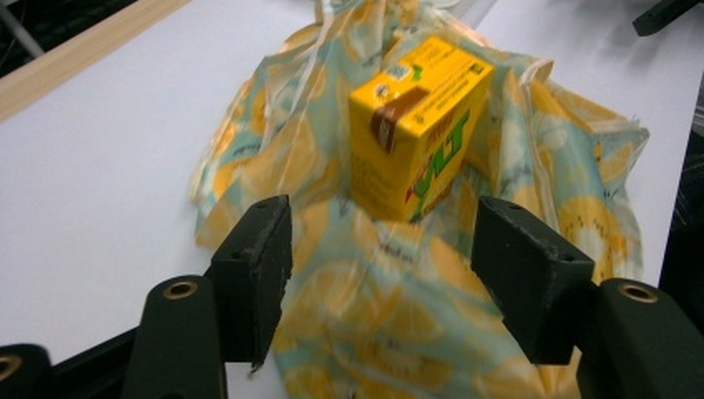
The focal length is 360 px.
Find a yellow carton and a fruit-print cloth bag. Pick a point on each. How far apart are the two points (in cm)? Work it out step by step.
Yellow carton: at (417, 107), depth ≈ 17.4 cm
Fruit-print cloth bag: at (392, 331), depth ≈ 13.6 cm
Gap across the image ≈ 9.6 cm
Depth gap = 17.4 − 13.6 = 3.8 cm
Straight-line distance = √(gap across the image² + depth gap²) = √(9.6² + 3.8²) = 10.3 cm
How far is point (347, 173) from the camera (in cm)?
23.3
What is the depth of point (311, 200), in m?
0.20
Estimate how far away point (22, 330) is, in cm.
21.7
